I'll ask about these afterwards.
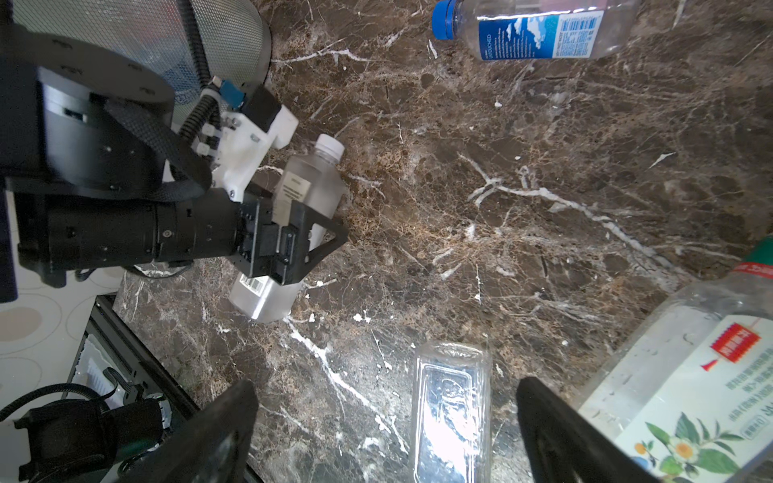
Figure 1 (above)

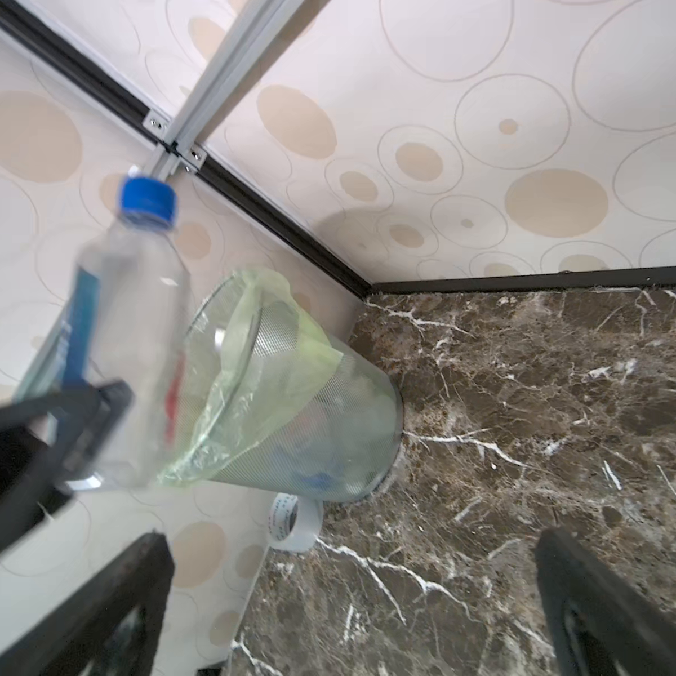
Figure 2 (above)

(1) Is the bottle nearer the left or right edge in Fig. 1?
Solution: right
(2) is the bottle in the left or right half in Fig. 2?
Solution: left
